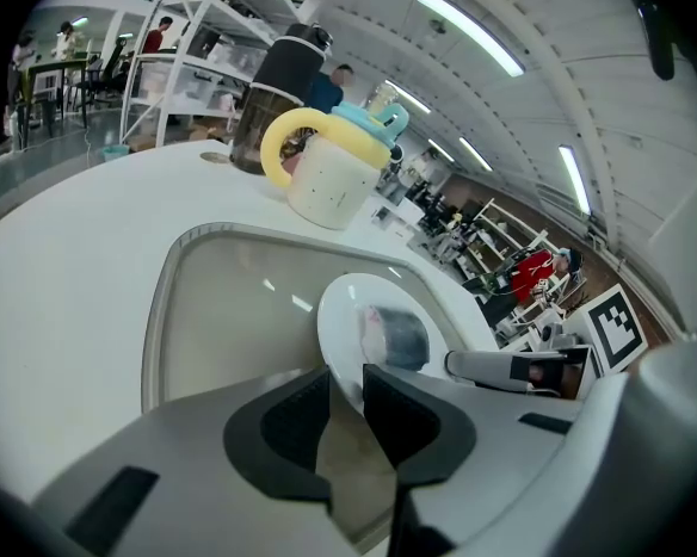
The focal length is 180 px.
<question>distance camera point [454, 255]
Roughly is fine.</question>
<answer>382 centimetres</answer>
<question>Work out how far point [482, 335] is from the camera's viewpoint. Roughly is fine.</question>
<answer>34 centimetres</answer>
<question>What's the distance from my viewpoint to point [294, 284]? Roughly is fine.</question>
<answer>16 centimetres</answer>
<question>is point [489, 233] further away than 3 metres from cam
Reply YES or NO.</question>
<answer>YES</answer>
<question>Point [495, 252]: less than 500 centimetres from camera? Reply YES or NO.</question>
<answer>YES</answer>
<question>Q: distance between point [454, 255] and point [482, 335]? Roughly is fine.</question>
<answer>414 centimetres</answer>
